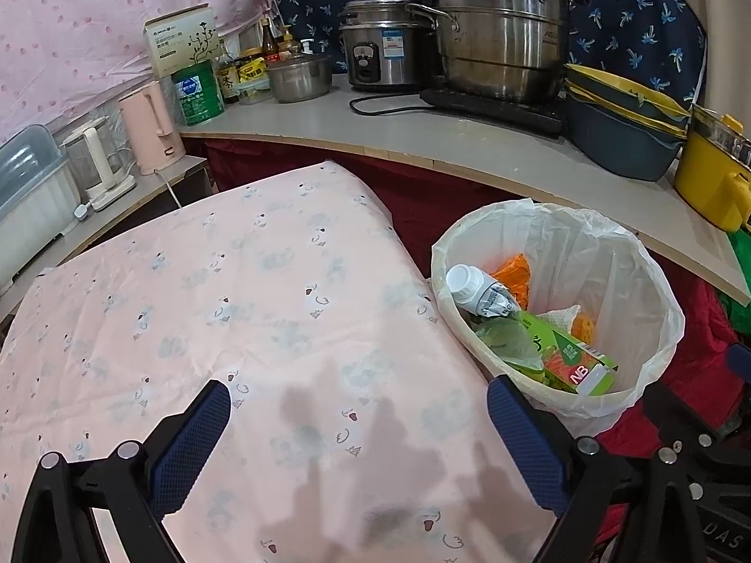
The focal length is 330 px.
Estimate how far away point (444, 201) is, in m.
0.545
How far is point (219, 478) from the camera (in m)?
0.179
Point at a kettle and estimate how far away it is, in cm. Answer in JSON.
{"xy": [152, 127], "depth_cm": 64.8}
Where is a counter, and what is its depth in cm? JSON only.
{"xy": [461, 148], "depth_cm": 42.2}
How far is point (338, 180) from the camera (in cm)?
44.5
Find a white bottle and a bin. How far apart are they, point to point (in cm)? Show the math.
White bottle: at (477, 294), depth ≈ 26.3 cm
Bin: at (557, 238), depth ≈ 33.3 cm
Difference across the image ≈ 15.1 cm
Depth difference = 33.3 − 26.3 = 7.0 cm
Distance = √(difference across the image² + depth difference²) = √(15.1² + 7.0²) = 16.6 cm
